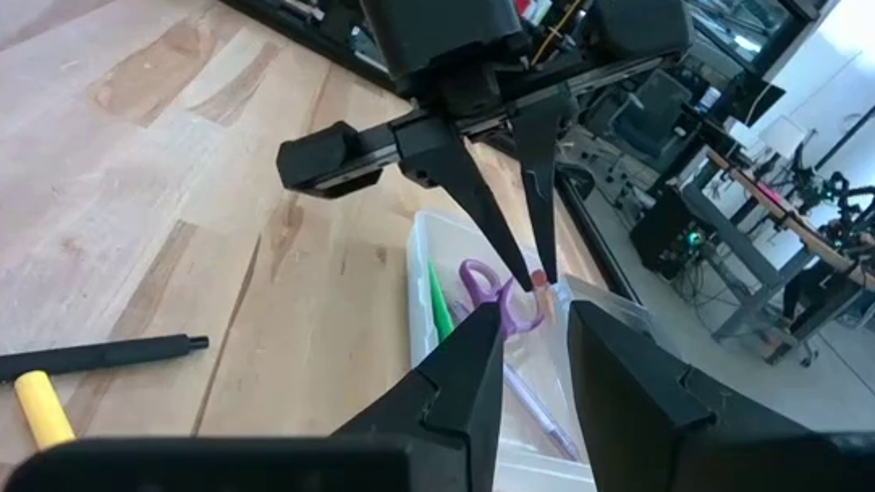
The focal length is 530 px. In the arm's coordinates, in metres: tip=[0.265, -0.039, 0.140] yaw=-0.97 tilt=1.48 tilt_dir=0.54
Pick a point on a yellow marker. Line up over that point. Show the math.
Yellow marker: pixel (38, 397)
Where the gripper would land: below the image
Gap right in the image ~ -0.115 m
Gap up in the image ~ 0.051 m
Image right, in the arm's axes = (cos(yaw), sin(yaw)) = (cos(-0.97), sin(-0.97)) = (0.565, -0.825)
Image up, in the arm's axes = (-sin(yaw), cos(yaw)) = (0.825, 0.565)
Move = gap right * image right + gap up * image up = -0.115 * (0.565, -0.825) + 0.051 * (0.825, 0.565) = (-0.023, 0.124) m
New position = tip + move = (0.265, -0.039) + (-0.023, 0.124) = (0.242, 0.085) m
Length of the move = sqrt((-0.023)**2 + 0.124**2) = 0.126 m
Lined up to begin with (within 0.02 m)? 0.126 >= 0.02, so no
